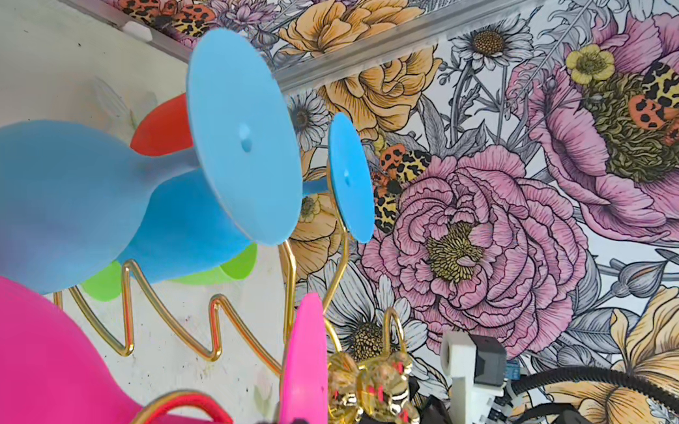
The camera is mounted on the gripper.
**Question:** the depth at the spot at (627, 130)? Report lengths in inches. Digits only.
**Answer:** 28.4

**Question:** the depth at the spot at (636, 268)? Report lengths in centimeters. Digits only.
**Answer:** 71.7

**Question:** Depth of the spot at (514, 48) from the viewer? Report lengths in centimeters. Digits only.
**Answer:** 77.1

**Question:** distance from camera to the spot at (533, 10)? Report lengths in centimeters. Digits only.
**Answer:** 76.2

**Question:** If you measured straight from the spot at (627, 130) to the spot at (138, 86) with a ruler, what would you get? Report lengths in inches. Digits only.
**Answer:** 28.0

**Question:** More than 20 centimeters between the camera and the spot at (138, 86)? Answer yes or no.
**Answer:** Yes.

